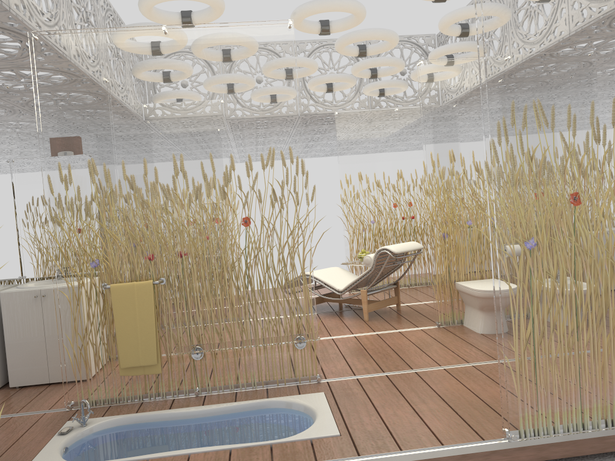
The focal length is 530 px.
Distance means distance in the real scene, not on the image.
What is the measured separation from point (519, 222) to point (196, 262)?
2.16 metres

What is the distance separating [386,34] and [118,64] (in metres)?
3.06

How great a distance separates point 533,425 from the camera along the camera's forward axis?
2708 millimetres

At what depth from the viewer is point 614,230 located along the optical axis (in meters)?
2.72

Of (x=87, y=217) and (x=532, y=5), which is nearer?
(x=532, y=5)

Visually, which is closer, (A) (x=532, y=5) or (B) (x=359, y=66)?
(A) (x=532, y=5)

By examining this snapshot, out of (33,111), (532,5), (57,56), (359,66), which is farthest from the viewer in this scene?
(359,66)

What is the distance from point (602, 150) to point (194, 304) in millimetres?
2688

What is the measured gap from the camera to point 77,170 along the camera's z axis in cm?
365

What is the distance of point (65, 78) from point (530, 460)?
367 centimetres

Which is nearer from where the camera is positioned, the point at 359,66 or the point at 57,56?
the point at 57,56

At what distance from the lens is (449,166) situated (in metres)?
5.19

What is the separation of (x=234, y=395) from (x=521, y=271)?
2135mm

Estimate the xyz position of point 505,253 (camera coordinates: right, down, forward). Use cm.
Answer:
(99, 12, 266)

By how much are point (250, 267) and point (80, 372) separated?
137 cm

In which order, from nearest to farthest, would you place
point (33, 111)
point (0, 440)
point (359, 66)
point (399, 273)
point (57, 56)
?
point (0, 440)
point (57, 56)
point (33, 111)
point (359, 66)
point (399, 273)

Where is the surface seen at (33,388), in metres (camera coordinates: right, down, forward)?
(-2.20, 1.27, 4.29)

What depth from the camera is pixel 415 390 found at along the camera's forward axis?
11.7ft

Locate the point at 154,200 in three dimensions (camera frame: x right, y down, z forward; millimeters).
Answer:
(-1063, -211, 3704)

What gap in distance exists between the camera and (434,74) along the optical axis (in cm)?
514

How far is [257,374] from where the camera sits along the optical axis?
3817 mm

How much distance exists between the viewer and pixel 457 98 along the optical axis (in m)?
5.18

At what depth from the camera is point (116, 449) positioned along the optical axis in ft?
10.2
